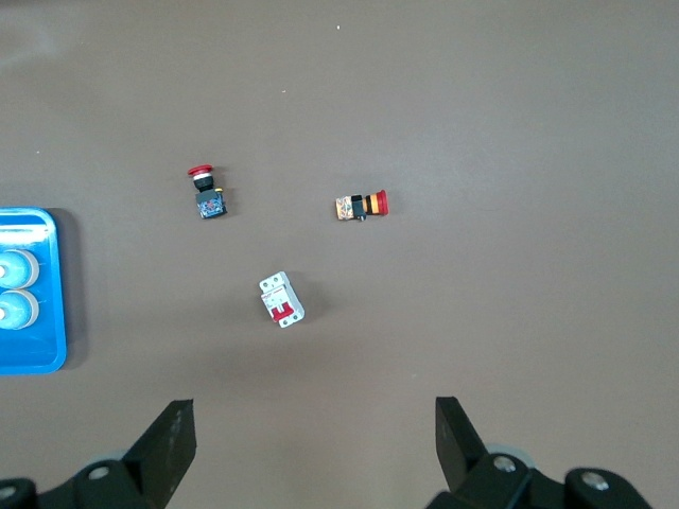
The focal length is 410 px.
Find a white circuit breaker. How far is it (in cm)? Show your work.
Location: (281, 301)
Edges: (269, 278), (292, 322)
Size in the image = √((292 − 269)² + (322 − 278)²) = 50 px
Physical size ≈ 7.4 cm
Depth = focal length × physical size / size in the image = 410 × 7.4 / 50 = 60.7 cm
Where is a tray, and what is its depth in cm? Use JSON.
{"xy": [42, 356], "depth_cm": 66.1}
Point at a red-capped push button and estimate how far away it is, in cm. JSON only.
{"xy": [208, 192], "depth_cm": 61.9}
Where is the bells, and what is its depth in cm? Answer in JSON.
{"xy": [14, 287], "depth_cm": 64.3}
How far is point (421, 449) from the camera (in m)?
0.67
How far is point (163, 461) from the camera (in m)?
0.12
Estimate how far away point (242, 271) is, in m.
0.66
